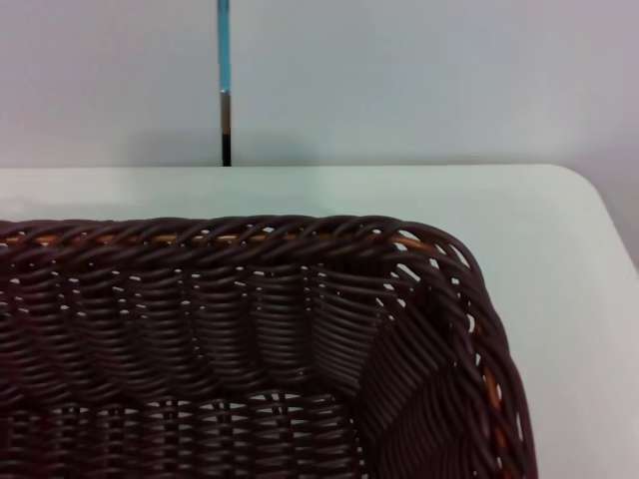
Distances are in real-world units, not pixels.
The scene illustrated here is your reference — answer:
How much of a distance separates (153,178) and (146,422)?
0.642ft

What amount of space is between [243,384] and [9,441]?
138 millimetres

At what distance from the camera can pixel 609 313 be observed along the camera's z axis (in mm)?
413

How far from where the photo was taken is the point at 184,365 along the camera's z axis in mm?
359

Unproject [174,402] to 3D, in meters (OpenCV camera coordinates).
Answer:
(-0.094, 0.100, 0.375)

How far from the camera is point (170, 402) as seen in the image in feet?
1.23

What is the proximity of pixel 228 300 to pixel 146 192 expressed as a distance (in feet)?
0.60

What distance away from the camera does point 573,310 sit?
0.41 meters

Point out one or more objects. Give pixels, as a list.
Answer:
- brown basket (249, 299)

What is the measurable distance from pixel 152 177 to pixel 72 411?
0.621 feet

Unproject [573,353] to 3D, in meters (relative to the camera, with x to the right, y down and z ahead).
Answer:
(0.161, 0.073, 0.396)

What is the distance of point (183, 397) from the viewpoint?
1.229ft

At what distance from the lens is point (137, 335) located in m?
0.34

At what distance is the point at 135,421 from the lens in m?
0.37

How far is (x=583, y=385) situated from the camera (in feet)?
1.26
